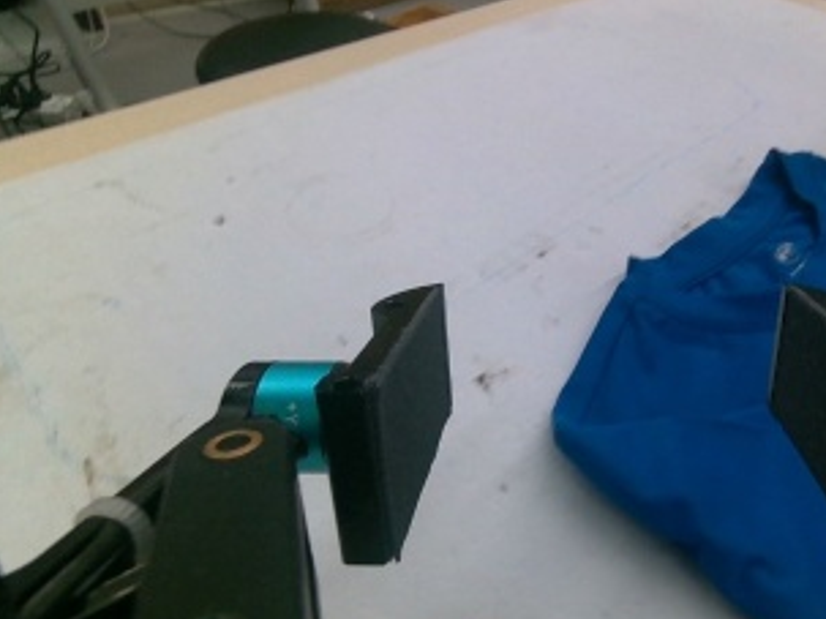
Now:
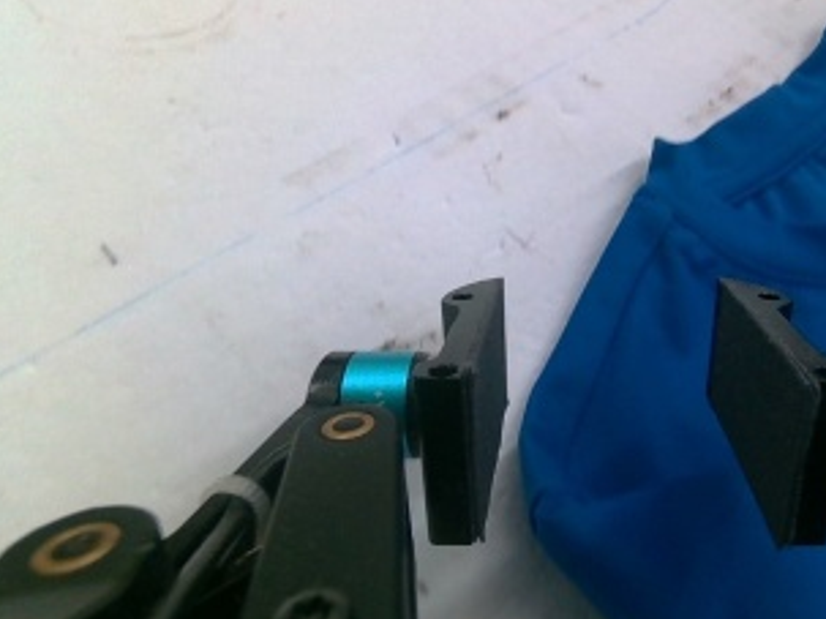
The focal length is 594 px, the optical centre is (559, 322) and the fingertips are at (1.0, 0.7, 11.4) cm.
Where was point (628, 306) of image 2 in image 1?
[613, 348]
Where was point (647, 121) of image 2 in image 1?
[631, 248]
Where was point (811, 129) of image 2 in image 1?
[739, 241]
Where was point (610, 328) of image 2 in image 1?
[602, 359]
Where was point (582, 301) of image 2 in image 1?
[585, 346]
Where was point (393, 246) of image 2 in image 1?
[482, 328]
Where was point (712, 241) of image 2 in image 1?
[665, 308]
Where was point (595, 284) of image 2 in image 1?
[594, 339]
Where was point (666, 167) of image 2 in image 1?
[633, 271]
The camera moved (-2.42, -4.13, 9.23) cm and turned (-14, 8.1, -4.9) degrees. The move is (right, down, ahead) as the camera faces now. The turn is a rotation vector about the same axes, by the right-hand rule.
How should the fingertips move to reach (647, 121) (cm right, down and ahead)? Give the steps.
In image 1: (631, 248)
Lens distortion: small
With the camera's turn undone = (631, 248) rotated by (14, -8.1, 4.9) degrees = (561, 97)
Parallax in x = 561 - 647 = -86 px
Pixels from centre = 561 - 559 = 2 px
Depth = (focal length · move right - pixels from centre · move ahead) / parallax = (594 · (-2.42) - 2 · 9.23) / (-86) = (-1437.48 - 18.46) / (-86) = -1455.94 / (-86) = 16.9 cm
Right of the camera = (x - centre x) · depth / focal length = (647 - 559) · 16.9 / 594 = 2.5 cm
Down from the camera = (y - centre y) · depth / focal length = (121 - 322) · 16.9 / 594 = -5.7 cm
From the fingertips = (right, down, depth) - fingertips = (2.5, -5.7, 16.9) - (1.0, 0.7, 11.4) = (1.5, -6.4, 5.5) cm
Would closing now pinch that exact spot? no
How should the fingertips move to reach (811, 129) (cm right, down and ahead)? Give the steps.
In image 1: (739, 241)
Lens distortion: small
With the camera's turn undone = (739, 241) rotated by (14, -8.1, 4.9) degrees = (671, 103)
Parallax in x = 671 - 811 = -140 px
Pixels from centre = 671 - 559 = 112 px
Depth = (focal length · move right - pixels from centre · move ahead) / parallax = (594 · (-2.42) - 112 · 9.23) / (-140) = (-1437.48 - 1033.76) / (-140) = -2471.24 / (-140) = 17.7 cm
Right of the camera = (x - centre x) · depth / focal length = (811 - 559) · 17.7 / 594 = 7.5 cm
Down from the camera = (y - centre y) · depth / focal length = (129 - 322) · 17.7 / 594 = -5.8 cm
From the fingertips = (right, down, depth) - fingertips = (7.5, -5.8, 17.7) - (1.0, 0.7, 11.4) = (6.5, -6.5, 6.3) cm
Would closing now pinch that exact spot? no
